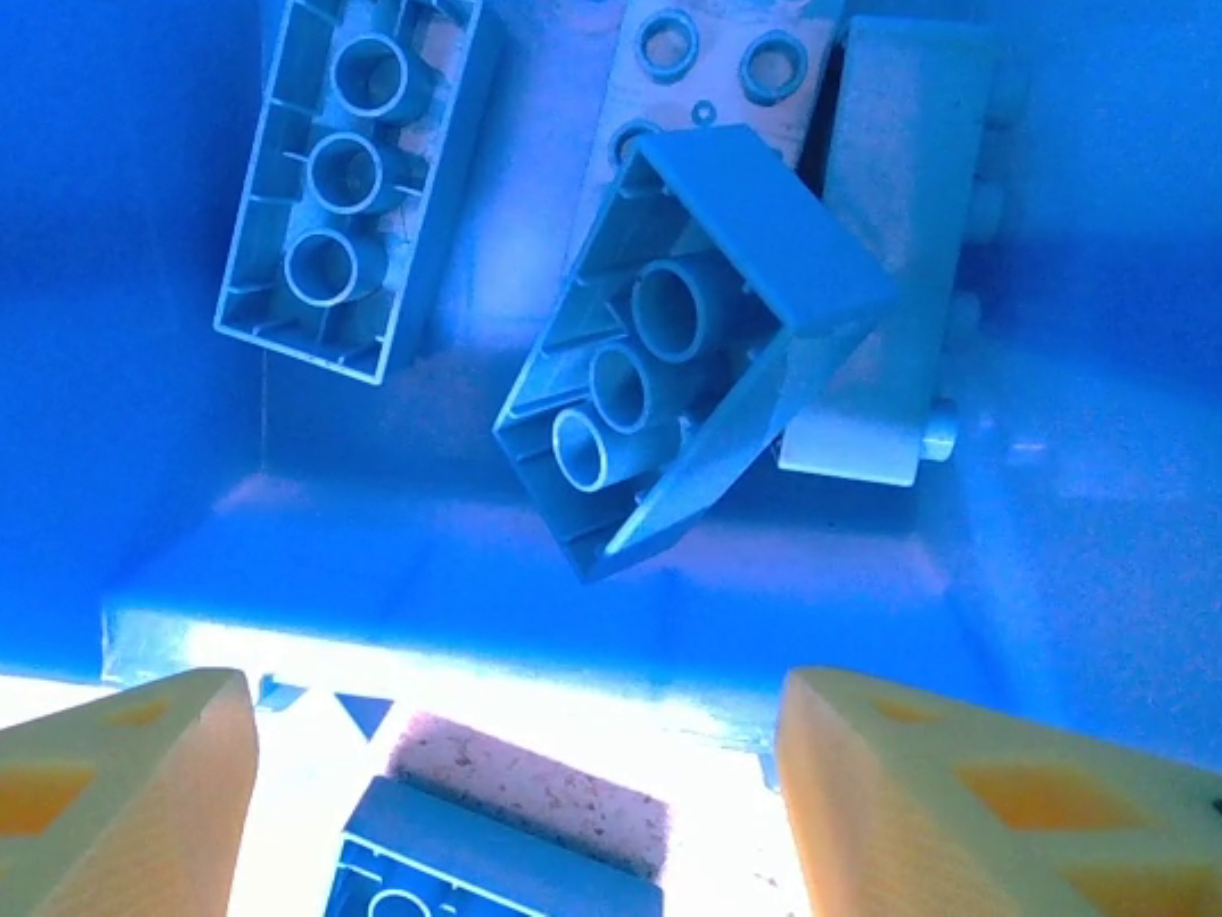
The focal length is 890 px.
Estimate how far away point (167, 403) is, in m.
0.15
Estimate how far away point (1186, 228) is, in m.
0.08
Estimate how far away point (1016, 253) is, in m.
0.12
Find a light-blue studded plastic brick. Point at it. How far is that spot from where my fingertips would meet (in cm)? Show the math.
Where the fingertips would meet: at (515, 710), depth ≈ 9.3 cm
Light-blue studded plastic brick: at (717, 296), depth ≈ 10.9 cm
Forward = object depth - fingertip depth = 10.9 - 9.3 = 1.6 cm
Right of the fingertips ≈ 2.5 cm
Down from the fingertips ≈ -4.5 cm
Distance = √(forward² + right² + down²) = √(1.6² + 2.5² + (-4.5)²) = 5.4 cm
